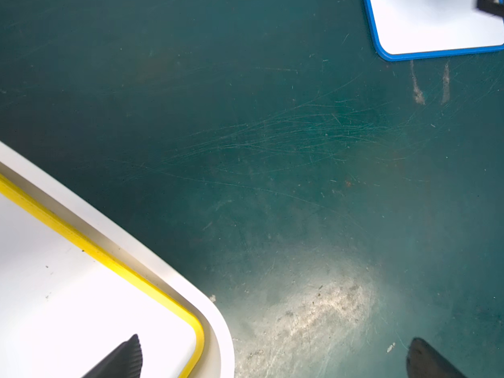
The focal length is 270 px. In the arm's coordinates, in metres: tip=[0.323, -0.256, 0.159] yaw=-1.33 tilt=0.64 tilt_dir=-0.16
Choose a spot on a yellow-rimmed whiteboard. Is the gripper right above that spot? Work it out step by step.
Yellow-rimmed whiteboard: at (15, 304)
Spot straight below the gripper: (226, 264)
Gap right in the picture ~ -0.148 m
Gap up in the picture ~ -0.018 m
Picture right, in the arm's axes = (cos(yaw), sin(yaw)) = (cos(-1.33), sin(-1.33)) = (0.238, -0.971)
Picture up, in the arm's axes = (-sin(yaw), cos(yaw)) = (0.971, 0.238)
Move = gap right * picture right + gap up * picture up = -0.148 * (0.238, -0.971) + (-0.018) * (0.971, 0.238) = (-0.053, 0.139) m
Goal = tip + move = (0.323, -0.256) + (-0.053, 0.139) = (0.270, -0.117) m
Distance to move = sqrt((-0.053)**2 + 0.139**2) = 0.149 m
Lined up (within 0.02 m)? 0.149 >= 0.02, so no
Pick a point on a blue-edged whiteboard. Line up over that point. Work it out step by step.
Blue-edged whiteboard: at (425, 19)
Spot straight below the gripper: (226, 264)
Gap right in the picture ~ 0.226 m
Gap up in the picture ~ 0.252 m
Picture right, in the arm's axes = (cos(yaw), sin(yaw)) = (cos(-1.33), sin(-1.33)) = (0.238, -0.971)
Picture up, in the arm's axes = (-sin(yaw), cos(yaw)) = (0.971, 0.238)
Move = gap right * picture right + gap up * picture up = 0.226 * (0.238, -0.971) + 0.252 * (0.971, 0.238) = (0.298, -0.159) m
Goal = tip + move = (0.323, -0.256) + (0.298, -0.159) = (0.621, -0.415) m
Distance to move = sqrt(0.298**2 + (-0.159)**2) = 0.338 m
Lined up already (within 0.02 m)? 0.338 >= 0.02, so no
